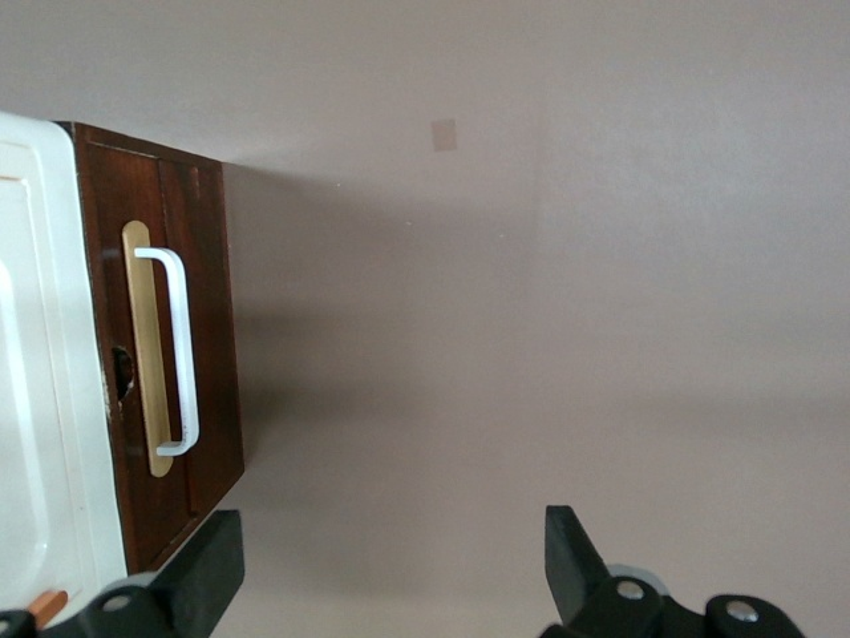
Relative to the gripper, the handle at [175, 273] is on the left.
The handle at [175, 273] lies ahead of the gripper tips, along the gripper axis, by 9.8 in.
